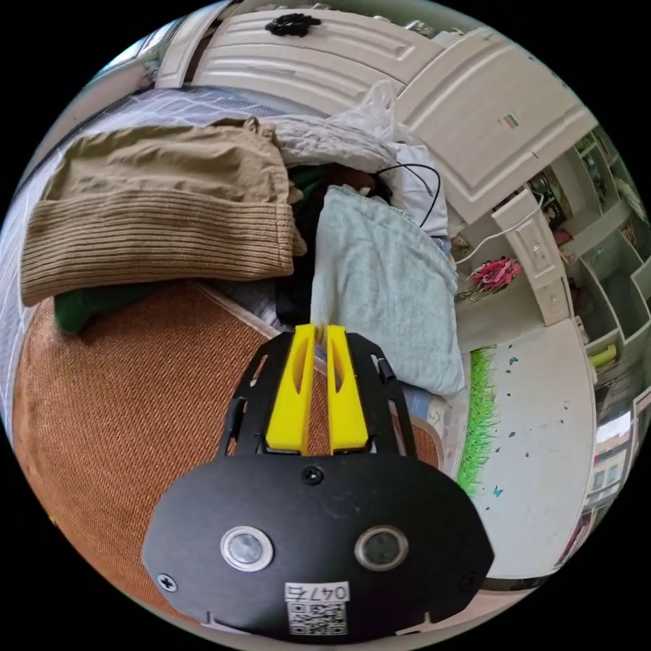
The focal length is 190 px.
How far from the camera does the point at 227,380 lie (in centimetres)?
15.8

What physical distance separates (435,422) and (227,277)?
1.094 ft

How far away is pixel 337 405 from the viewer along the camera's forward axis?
72 millimetres

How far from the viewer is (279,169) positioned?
0.486 ft

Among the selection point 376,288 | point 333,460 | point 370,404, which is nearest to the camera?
point 333,460

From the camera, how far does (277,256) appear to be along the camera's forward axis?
0.166m

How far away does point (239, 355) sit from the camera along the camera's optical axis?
16.9cm

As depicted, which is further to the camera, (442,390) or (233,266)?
(442,390)

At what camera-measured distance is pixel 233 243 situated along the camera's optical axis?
150mm

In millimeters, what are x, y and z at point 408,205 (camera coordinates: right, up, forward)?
(177, 274, 340)

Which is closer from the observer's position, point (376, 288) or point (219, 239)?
point (219, 239)

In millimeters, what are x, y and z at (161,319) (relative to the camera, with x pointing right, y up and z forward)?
(-162, 12, 142)

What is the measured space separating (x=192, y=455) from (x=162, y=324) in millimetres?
125

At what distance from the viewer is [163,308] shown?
0.146 meters

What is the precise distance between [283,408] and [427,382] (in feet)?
0.715

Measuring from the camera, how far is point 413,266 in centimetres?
26.9

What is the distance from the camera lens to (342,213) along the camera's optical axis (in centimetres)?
22.9

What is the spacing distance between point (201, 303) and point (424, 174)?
514 mm

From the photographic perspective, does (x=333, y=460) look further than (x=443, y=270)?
No

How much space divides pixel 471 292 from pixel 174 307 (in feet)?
2.691

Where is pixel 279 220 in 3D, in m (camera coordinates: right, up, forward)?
(-0.044, 0.102, 0.156)

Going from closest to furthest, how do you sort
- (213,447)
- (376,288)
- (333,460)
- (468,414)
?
(333,460)
(213,447)
(376,288)
(468,414)

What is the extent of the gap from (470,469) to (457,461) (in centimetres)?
8.0
